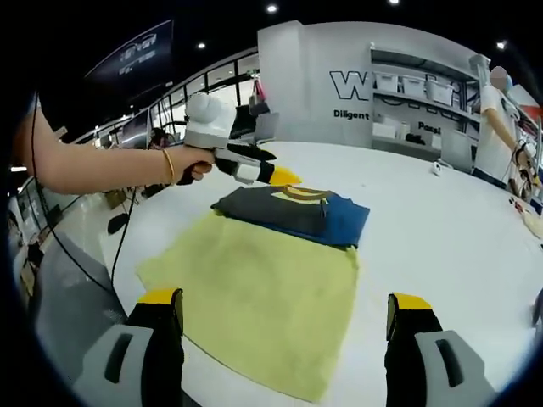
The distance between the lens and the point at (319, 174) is 594 millimeters.
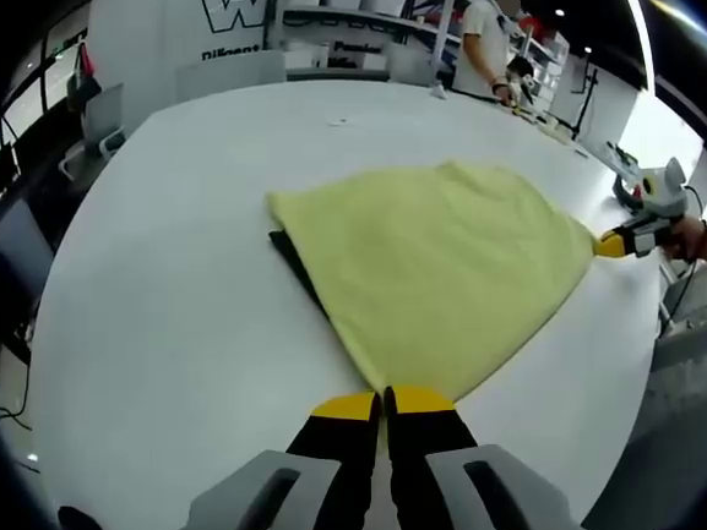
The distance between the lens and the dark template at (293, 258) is 186 millimeters.
